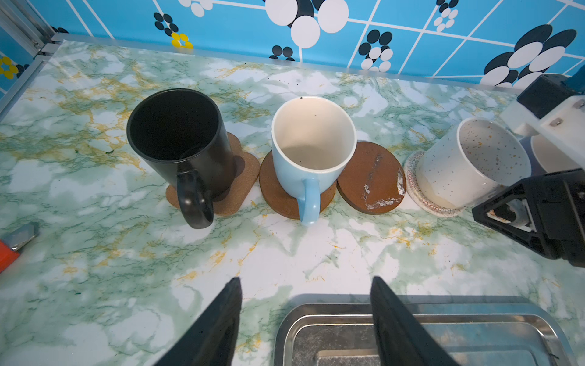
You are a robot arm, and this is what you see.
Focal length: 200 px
1. Which of the two, the whitish lacy disc at pixel (417, 189) or the black mug at pixel (180, 143), is closer to the fingers of the gripper?
the black mug
2. whats the distance to the paw-shaped coaster at pixel (243, 177) from the gripper fingers
211 mm
3. my fingertips and the bare dark-brown disc at pixel (370, 177), less than 200 mm apart? Return a boolean.
false
